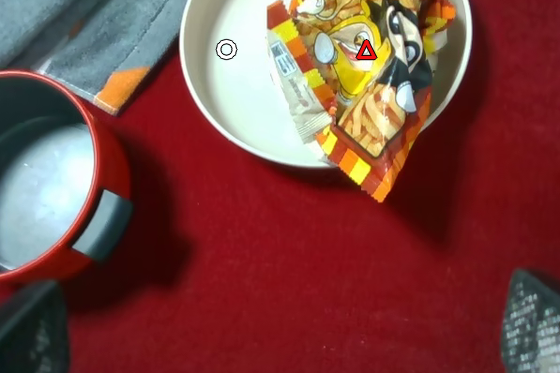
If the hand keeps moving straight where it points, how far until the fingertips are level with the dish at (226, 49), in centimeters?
35.4 cm
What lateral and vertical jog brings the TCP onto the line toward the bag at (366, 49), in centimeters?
right by 6.9 cm and up by 0.3 cm
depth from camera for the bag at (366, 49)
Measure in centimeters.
39.5 cm
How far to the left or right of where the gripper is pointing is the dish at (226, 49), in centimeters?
left by 3.1 cm
